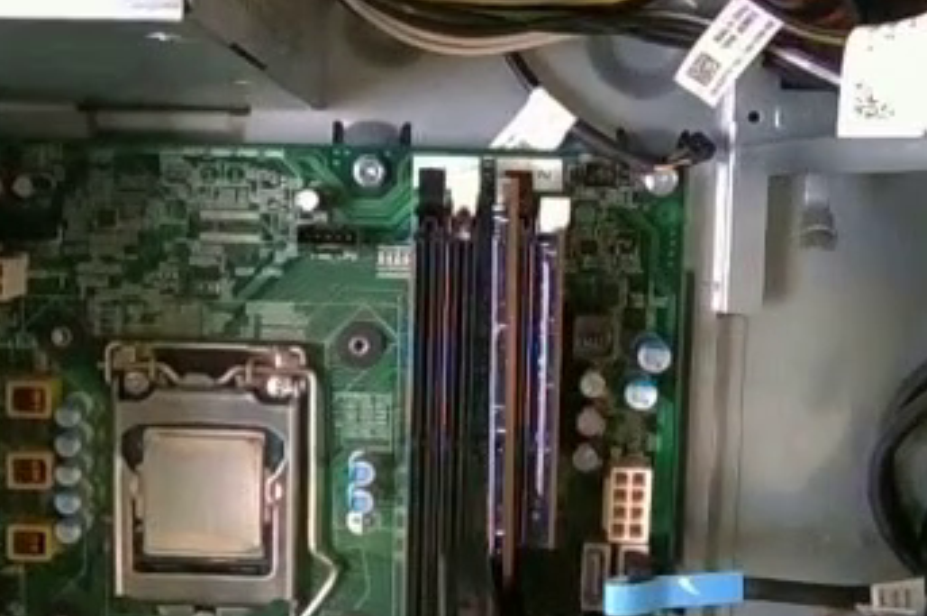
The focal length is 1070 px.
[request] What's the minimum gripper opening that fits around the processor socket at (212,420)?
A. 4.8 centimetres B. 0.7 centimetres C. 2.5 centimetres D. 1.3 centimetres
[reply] A
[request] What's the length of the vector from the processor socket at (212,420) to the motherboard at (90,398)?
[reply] 3.2 centimetres
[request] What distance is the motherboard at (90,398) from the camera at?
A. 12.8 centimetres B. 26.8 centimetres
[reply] B
